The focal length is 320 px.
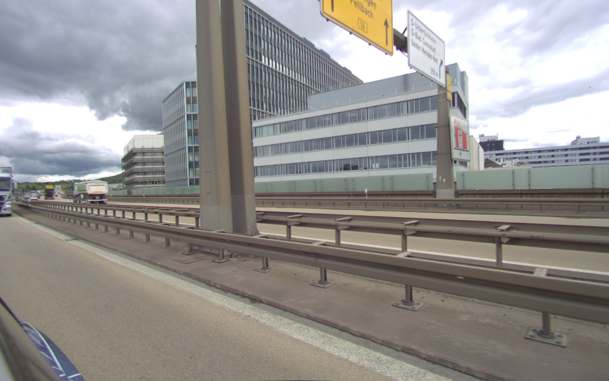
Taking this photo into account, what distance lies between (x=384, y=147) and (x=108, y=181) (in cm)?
3937

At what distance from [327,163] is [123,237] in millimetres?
43407

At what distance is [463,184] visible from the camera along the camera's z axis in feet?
57.5

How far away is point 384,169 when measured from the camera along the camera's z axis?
153 ft

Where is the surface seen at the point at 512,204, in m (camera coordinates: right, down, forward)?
(10.83, 0.73, 16.08)

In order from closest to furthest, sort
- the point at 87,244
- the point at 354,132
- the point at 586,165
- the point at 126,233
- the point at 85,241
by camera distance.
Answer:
the point at 87,244
the point at 85,241
the point at 126,233
the point at 586,165
the point at 354,132

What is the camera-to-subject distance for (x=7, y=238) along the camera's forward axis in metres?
11.3

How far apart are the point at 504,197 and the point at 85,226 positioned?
20.0 m

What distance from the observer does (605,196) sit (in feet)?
45.1

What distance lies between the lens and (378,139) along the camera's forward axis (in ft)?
181

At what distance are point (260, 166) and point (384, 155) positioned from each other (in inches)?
943

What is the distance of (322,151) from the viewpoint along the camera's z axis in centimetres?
5227

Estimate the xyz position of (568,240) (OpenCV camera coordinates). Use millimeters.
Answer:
(3381, 627, 3979)

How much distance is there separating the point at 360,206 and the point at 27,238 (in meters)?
17.5

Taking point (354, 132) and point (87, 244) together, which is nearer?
point (87, 244)

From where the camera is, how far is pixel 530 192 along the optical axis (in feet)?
50.9

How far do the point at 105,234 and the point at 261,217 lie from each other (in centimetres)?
712

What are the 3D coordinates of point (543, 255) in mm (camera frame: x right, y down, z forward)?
(4226, 1116, 5494)

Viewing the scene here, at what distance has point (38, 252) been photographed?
27.3ft

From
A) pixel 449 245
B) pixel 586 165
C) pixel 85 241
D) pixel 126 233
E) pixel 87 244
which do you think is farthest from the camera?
pixel 586 165

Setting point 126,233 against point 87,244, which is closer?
point 87,244

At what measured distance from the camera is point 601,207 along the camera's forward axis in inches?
545

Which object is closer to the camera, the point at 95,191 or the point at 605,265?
the point at 605,265
